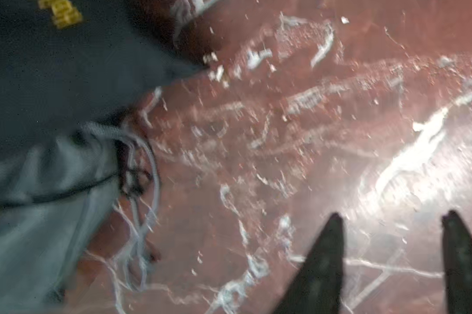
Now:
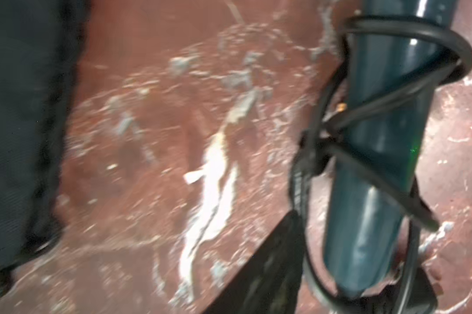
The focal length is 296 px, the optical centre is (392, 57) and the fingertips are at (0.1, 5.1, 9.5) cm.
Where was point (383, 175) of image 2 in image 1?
out of view
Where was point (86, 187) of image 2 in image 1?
[355, 107]
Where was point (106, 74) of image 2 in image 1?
[402, 51]
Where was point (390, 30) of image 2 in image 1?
out of view
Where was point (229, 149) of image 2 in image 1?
[447, 120]
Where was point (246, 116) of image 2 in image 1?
[466, 105]
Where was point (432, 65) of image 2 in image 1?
out of view
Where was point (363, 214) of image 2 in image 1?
out of view
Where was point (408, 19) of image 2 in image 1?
out of view
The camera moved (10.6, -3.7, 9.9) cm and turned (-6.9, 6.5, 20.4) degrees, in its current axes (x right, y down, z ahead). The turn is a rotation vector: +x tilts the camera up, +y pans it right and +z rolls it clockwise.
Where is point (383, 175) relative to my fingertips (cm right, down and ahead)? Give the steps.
Match in image 1: out of view, so can't triangulate
Depth ≈ 10.1 cm
Right of the camera ≈ -0.3 cm
Down from the camera ≈ 3.8 cm
From the fingertips = (right, down, depth) - fingertips = (-0.3, 3.8, 10.1) - (0.1, 5.1, 9.5) = (-0.4, -1.3, 0.6) cm
Is that point where the fingertips would close? maybe
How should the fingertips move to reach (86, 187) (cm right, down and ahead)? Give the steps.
Match in image 1: (355, 107)
Lens distortion: small
Without the rotation = (355, 107) rotated by (6.9, -6.5, -20.4) degrees = (335, 88)
Shift in x = 335 - 86 = 249 px
Pixels from centre = 335 - 392 = -57 px
Depth = (focal length × move right - pixels from centre × move ahead) / shift = (296 × 10.6 - (-57) × 9.9) / 249 = (3137.6 - (-564.3)) / 249 = 3701.9 / 249 = 14.9 cm
Right of the camera ≈ -15.4 cm
Down from the camera ≈ 6.1 cm
From the fingertips = (right, down, depth) - fingertips = (-15.4, 6.1, 14.9) - (0.1, 5.1, 9.5) = (-15.5, 1.0, 5.4) cm
Is that point where the fingertips would close? no
